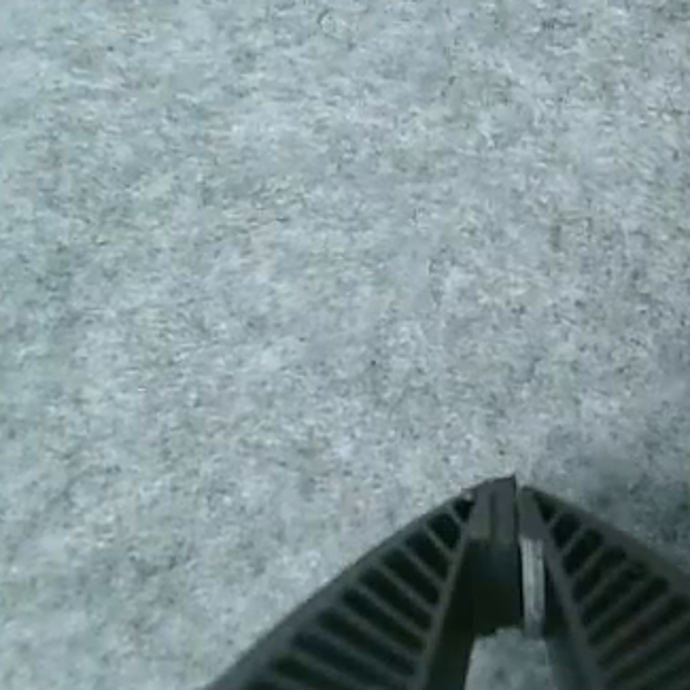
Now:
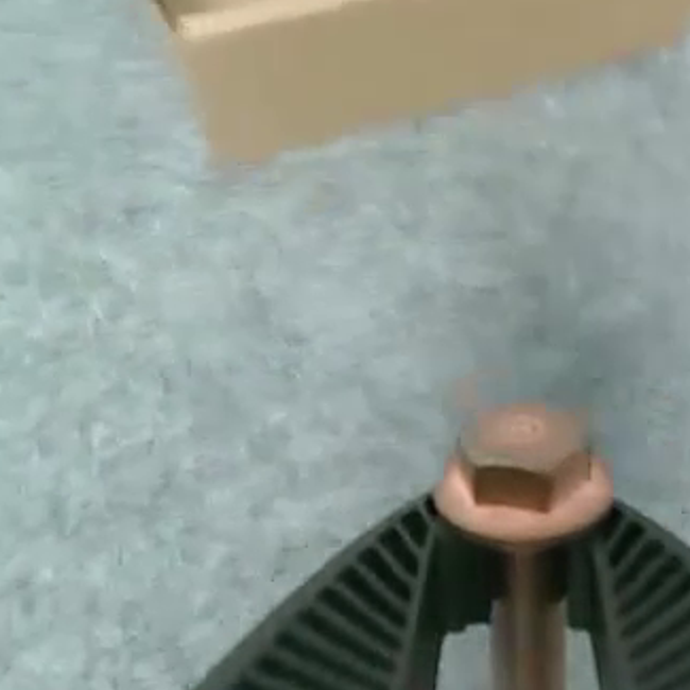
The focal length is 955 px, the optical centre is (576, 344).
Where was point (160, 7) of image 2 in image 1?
out of view
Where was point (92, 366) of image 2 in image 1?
[461, 193]
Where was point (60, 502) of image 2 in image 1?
[380, 356]
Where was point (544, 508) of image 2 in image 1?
moved
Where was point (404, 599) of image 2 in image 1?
on the gripper
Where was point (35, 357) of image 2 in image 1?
[392, 165]
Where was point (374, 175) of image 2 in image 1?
out of view
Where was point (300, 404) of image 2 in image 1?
out of view
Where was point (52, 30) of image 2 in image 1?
out of view
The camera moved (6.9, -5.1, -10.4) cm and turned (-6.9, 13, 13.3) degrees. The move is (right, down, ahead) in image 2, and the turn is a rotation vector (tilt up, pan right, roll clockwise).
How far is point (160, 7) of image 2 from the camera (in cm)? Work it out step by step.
Same point in image 1: out of view, so can't triangulate
Depth ≈ 27.5 cm
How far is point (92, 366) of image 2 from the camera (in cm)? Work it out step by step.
Same point in image 1: (461, 193)
Lens distortion: small
Corrected for the turn = (461, 193) rotated by (6.9, -13, -13.3) degrees = (177, 120)
Disparity in y = 120 - 366 = -246 px
Pixels from centre = 120 - 344 = -224 px
Depth = (focal length · move down - pixels from centre · move ahead) / disparity = (955 · (-5.1) - (-224) · (-10.4)) / (-246) = (-4870.5 - 2329.6) / (-246) = -7200.1 / (-246) = 29.3 cm
